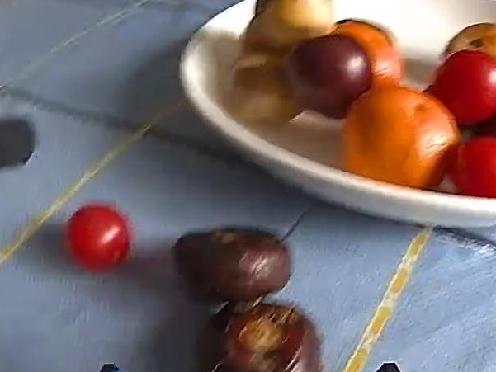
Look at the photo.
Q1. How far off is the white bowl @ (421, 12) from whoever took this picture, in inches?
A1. 12.9 in

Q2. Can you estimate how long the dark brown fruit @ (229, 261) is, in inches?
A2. 1.5 in

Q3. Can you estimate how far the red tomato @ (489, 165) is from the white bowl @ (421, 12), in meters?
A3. 0.212 m

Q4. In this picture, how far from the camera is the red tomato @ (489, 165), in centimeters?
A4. 17.1 cm

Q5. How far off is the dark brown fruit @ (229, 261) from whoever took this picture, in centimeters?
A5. 16.4 cm

